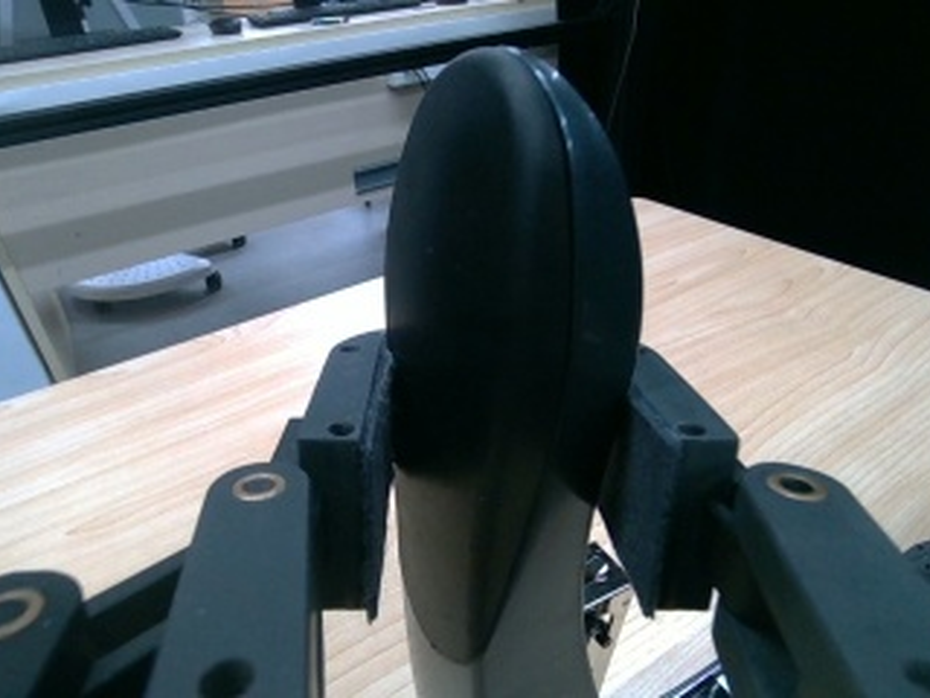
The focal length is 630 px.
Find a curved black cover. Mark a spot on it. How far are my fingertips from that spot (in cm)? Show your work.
Where the fingertips would meet: pixel (476, 390), depth: about 11.4 cm
Curved black cover: pixel (512, 239), depth: about 7.7 cm
Forward = object depth - fingertip depth = 7.7 - 11.4 = -3.7 cm
Right of the fingertips: about 0.1 cm
Down from the fingertips: about -2.1 cm
Straight-line distance = sqrt(forward^2 + right^2 + down^2) = sqrt((-3.7)^2 + 0.1^2 + (-2.1)^2) = 4.3 cm
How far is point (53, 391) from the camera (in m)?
0.50
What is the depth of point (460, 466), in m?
0.09
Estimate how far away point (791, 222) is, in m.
1.36
